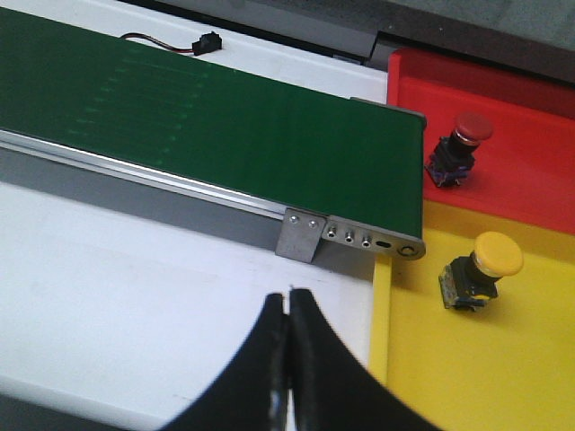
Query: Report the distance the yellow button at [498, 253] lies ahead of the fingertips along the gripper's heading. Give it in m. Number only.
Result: 0.201
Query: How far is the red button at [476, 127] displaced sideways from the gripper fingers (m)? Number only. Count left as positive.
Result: -0.181
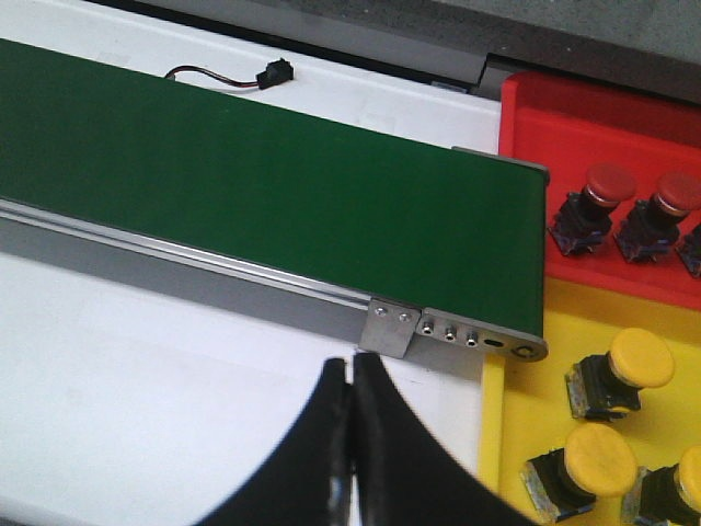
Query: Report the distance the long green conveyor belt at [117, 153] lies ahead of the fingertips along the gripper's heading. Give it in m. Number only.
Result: 0.293
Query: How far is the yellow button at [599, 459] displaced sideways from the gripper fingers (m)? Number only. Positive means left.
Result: -0.133
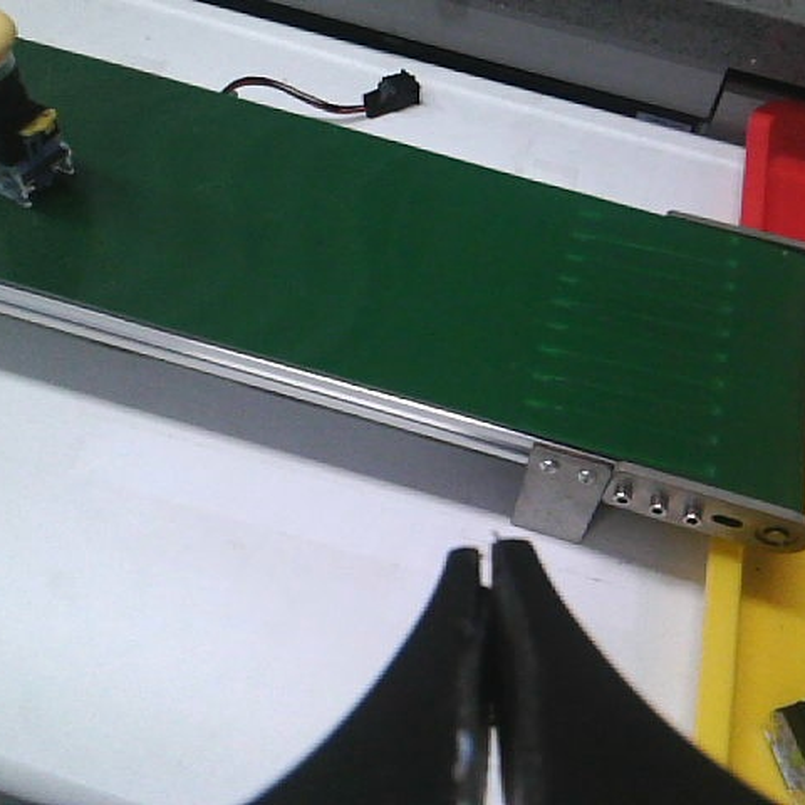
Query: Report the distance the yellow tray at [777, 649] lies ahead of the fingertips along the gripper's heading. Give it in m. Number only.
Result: 0.197
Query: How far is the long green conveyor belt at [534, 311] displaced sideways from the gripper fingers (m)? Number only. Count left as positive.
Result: -0.022
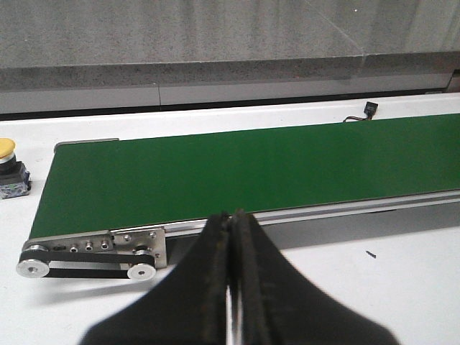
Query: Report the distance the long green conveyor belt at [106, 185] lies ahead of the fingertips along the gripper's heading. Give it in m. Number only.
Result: 0.272
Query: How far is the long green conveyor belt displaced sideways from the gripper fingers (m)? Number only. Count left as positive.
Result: 0.137
